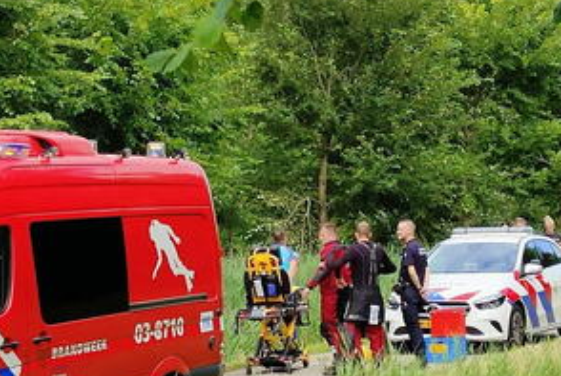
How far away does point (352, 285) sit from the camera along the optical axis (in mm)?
14901

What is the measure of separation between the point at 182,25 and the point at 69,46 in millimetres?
1930

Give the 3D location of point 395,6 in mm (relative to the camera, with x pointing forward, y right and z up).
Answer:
(24543, 2215, 3477)

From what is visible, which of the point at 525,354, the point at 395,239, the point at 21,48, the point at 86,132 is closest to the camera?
the point at 525,354

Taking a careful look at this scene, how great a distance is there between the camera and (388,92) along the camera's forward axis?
24812 millimetres

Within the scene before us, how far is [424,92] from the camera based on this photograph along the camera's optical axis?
25134 millimetres

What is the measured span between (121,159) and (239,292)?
29.4 ft

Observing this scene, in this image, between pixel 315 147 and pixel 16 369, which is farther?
pixel 315 147

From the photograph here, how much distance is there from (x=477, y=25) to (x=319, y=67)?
8948mm

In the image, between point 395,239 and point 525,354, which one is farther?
point 395,239

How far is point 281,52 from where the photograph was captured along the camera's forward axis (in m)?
24.8

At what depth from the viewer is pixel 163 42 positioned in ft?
69.5

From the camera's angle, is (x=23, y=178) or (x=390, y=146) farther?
(x=390, y=146)

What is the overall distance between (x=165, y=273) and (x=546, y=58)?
2427 centimetres

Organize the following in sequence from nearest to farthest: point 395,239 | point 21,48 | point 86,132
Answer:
point 21,48 < point 86,132 < point 395,239

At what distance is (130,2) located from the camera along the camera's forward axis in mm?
20925

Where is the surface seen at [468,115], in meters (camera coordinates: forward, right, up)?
(29.88, 4.40, 1.69)

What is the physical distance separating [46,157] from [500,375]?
12.2ft

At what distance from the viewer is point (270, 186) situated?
26018 millimetres

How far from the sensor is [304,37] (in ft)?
81.3

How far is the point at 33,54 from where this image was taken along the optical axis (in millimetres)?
18277

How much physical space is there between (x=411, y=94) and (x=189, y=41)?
70.9 ft

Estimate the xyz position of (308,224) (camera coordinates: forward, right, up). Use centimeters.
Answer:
(2605, 57, -75)
